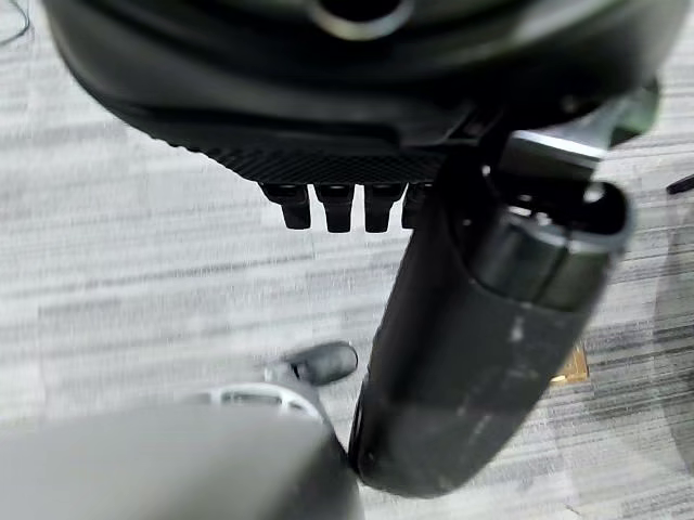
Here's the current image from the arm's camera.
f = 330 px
Query: Camera-to-pixel (593, 367) range, in cm? Return JSON.
Result: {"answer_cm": 61.2}
Query: how far pixel (216, 309) from pixel (593, 367)
(Unit: cm) Return JSON.
Result: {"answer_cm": 69.6}
Query: how far apart pixel (290, 309) and pixel (403, 270)
(Unit: cm) Return JSON.
Result: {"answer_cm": 53.8}
Query: Depth to pixel (22, 264), please. (Unit: cm) Return JSON.
Result: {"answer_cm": 56.1}
Query: Guess how far pixel (216, 309) is from the lens. (Unit: cm) Return JSON.
Result: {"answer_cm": 57.7}
